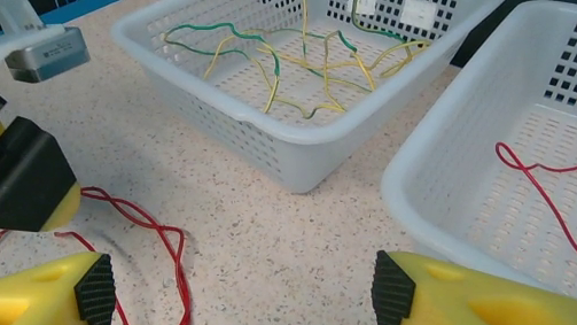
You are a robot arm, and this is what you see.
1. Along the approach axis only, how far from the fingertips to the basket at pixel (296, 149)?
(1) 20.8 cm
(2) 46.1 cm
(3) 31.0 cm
1
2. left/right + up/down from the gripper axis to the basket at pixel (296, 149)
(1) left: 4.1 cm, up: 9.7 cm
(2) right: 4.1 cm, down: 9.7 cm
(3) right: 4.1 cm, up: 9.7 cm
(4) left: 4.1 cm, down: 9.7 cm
2
